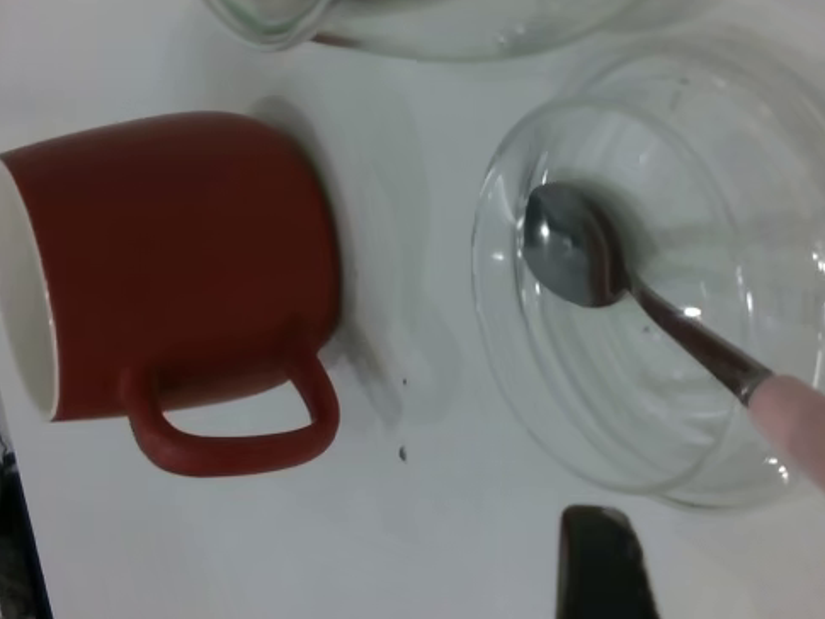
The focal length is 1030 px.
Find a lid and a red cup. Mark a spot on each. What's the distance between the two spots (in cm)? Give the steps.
Lid: pixel (732, 177), depth ≈ 19.1 cm
Red cup: pixel (165, 257), depth ≈ 29.0 cm
Difference in the image plane ≈ 12.8 cm
Depth difference = 29.0 - 19.1 = 9.9 cm
Total distance = √(difference in the image plane² + depth difference²) = √(12.8² + 9.9²) = 16.2 cm
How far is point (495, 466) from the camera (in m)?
0.275
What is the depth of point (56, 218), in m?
0.280
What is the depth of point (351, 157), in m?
0.309
